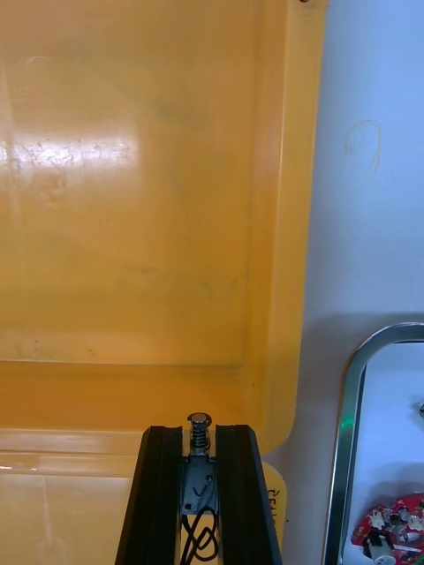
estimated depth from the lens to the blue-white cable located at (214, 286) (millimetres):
No blue-white cable in view.
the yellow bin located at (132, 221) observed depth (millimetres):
224
